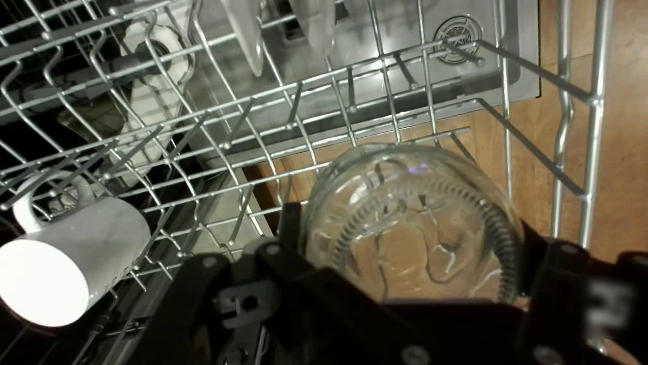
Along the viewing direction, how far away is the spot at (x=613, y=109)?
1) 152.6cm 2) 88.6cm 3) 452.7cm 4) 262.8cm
2
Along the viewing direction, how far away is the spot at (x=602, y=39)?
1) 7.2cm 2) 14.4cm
2
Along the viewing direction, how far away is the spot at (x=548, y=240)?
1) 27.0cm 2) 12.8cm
2
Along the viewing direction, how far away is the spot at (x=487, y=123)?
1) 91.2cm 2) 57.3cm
1
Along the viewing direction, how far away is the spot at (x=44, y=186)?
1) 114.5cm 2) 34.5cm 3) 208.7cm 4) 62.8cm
2
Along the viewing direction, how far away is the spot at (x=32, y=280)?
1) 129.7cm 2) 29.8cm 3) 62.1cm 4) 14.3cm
2
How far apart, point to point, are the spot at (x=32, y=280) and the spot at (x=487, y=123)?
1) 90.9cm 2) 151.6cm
1
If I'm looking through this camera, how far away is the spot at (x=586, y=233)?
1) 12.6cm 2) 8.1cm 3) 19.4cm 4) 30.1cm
3
